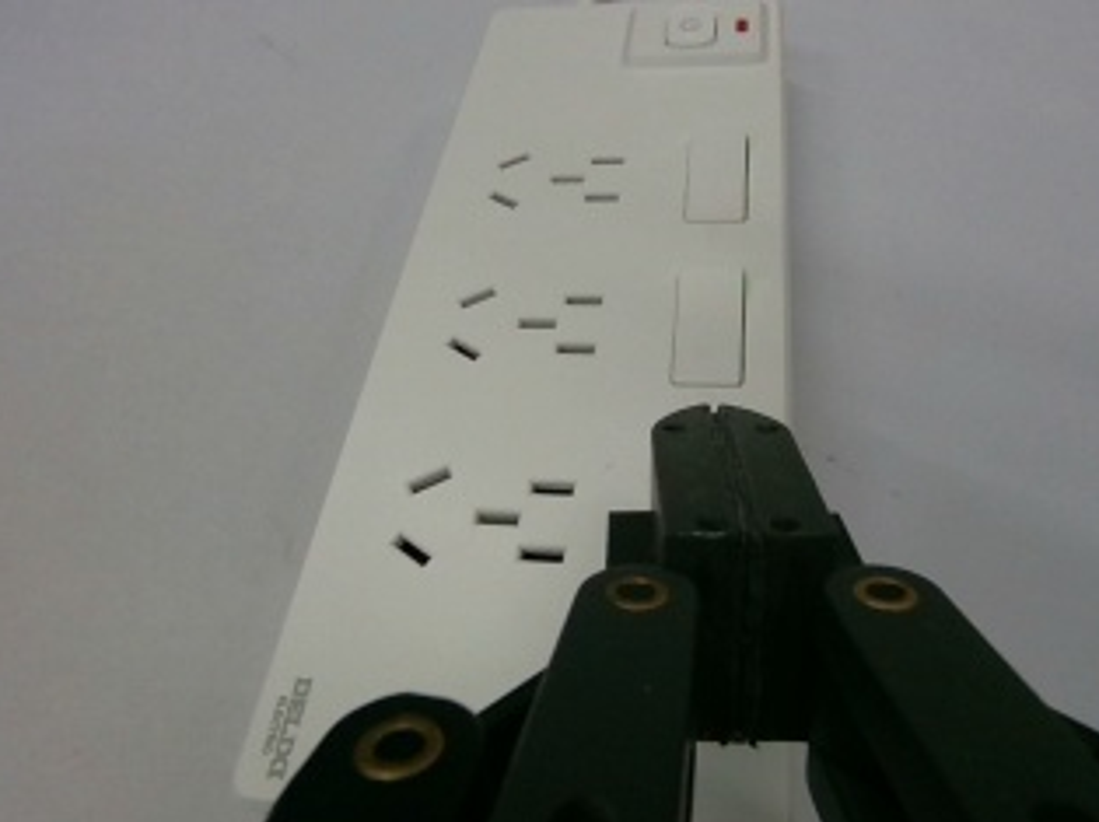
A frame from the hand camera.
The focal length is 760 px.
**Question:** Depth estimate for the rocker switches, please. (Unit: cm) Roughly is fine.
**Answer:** 15

